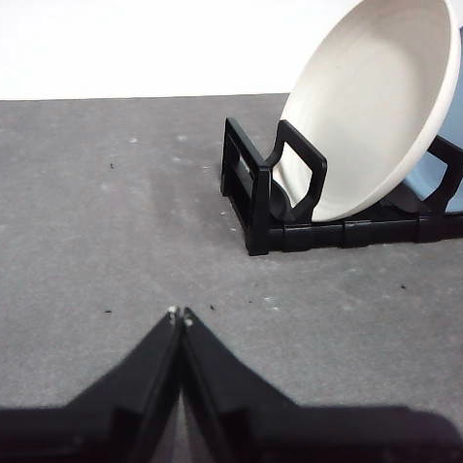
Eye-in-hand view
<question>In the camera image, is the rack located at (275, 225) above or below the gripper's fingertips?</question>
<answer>above</answer>
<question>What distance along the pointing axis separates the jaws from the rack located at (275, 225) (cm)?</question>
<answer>approximately 24.2 cm</answer>
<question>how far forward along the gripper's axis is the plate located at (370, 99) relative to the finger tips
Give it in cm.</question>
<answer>approximately 28.5 cm</answer>
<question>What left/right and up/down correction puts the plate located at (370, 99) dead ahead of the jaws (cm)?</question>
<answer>15.9 cm right, 4.6 cm up</answer>
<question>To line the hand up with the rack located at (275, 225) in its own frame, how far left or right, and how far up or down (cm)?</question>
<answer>7.8 cm right, 5.1 cm down</answer>
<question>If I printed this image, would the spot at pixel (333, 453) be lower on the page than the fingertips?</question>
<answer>yes</answer>
